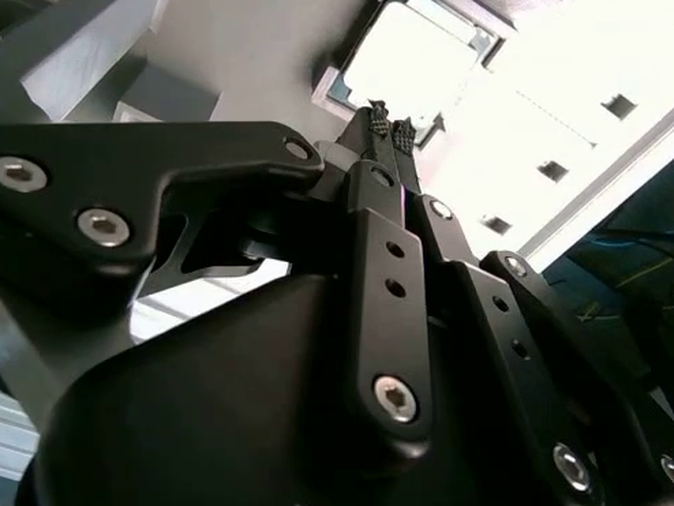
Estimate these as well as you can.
Tell me: the spot at pixel (86, 419) or the spot at pixel (575, 83), which is nearer the camera? Answer: the spot at pixel (86, 419)
Tell me: the spot at pixel (55, 332) or the spot at pixel (570, 33), which is nearer the camera? Answer: the spot at pixel (55, 332)
How far is it from the spot at pixel (575, 83) over to the spot at pixel (55, 332)? Answer: 23.6 cm
In the actual world, the spot at pixel (194, 52) is how far from the spot at pixel (570, 33)? Answer: 15.7 cm
Is the spot at pixel (579, 59) more than 10 cm from where the picture was taken? Yes or no? Answer: yes
Find the depth of the spot at pixel (194, 52). Answer: 23.0 cm
how far is it the spot at pixel (605, 156) to the spot at pixel (86, 419) Answer: 26.4 cm
